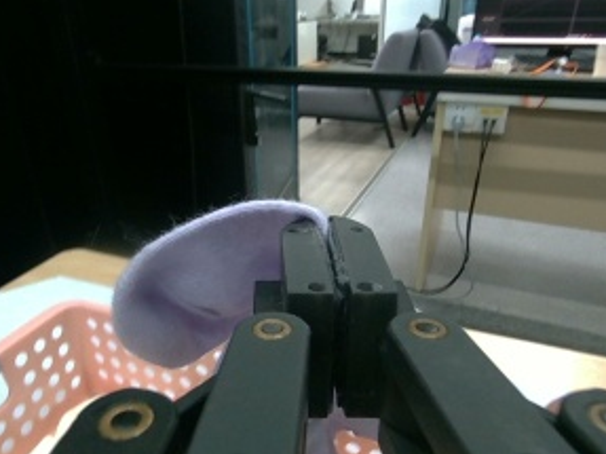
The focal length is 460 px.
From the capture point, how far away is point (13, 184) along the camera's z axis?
1.30 meters

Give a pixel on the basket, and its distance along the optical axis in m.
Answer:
(39, 370), 0.301 m

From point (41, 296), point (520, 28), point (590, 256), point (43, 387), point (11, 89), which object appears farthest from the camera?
point (590, 256)

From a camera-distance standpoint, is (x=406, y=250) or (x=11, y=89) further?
(x=406, y=250)

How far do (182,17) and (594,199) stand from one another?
1.27 m

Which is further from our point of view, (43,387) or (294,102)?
(294,102)

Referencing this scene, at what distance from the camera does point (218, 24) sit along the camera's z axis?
132.3cm

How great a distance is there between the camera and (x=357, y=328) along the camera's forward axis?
7.9cm

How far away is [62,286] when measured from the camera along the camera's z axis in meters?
0.50

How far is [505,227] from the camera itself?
2.19 metres

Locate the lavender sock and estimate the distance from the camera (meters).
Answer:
(199, 288), 0.133 meters

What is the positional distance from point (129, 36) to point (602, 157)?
54.05 inches

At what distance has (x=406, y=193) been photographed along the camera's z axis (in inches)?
99.82

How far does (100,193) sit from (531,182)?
1332mm

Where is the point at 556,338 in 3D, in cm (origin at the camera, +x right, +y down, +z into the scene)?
(80.4, 35.7, 147.7)

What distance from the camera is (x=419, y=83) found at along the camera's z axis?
103.4cm

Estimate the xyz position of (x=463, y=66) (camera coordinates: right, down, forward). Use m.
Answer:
(0.527, -0.528, 1.535)

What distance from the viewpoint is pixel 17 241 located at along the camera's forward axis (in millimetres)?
1346

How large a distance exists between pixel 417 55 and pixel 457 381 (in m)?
3.55
